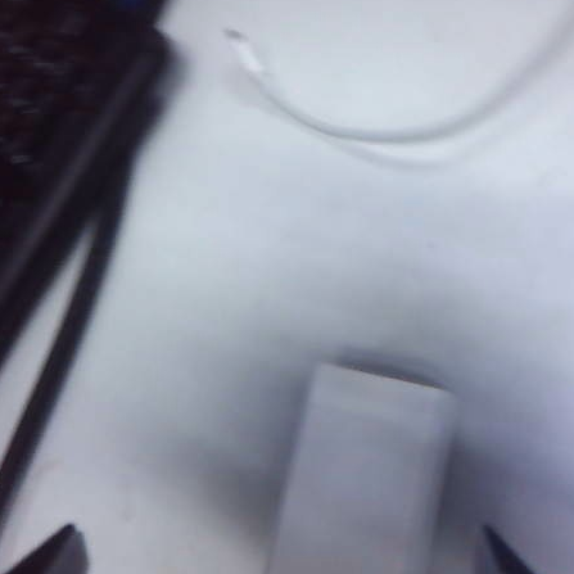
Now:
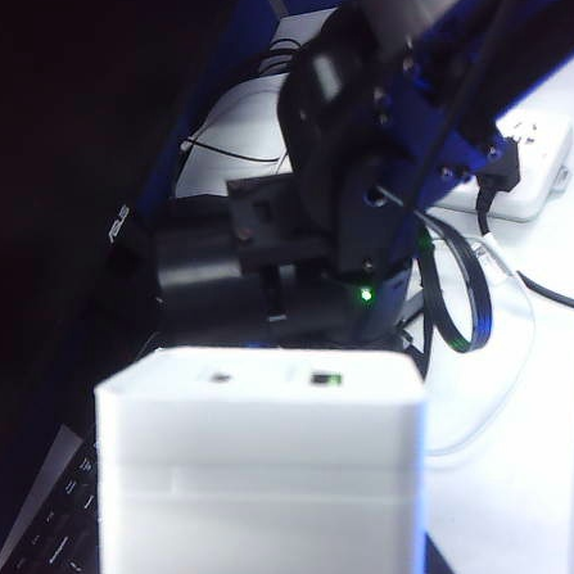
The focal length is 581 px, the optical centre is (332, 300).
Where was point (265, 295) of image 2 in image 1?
out of view
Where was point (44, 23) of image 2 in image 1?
out of view
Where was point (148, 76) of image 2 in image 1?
out of view
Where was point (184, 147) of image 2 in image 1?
out of view
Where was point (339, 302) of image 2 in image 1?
out of view
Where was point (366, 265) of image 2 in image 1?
out of view
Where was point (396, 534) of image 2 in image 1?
moved
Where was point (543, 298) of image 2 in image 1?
out of view
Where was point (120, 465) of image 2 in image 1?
moved
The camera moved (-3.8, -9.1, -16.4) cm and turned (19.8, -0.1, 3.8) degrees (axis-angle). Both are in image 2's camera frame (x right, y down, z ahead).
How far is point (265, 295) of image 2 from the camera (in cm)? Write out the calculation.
Match in image 1: out of view, so can't triangulate
Depth ≈ 22.5 cm
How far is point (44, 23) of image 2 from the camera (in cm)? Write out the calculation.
Match in image 1: out of view, so can't triangulate
Depth ≈ 35.2 cm
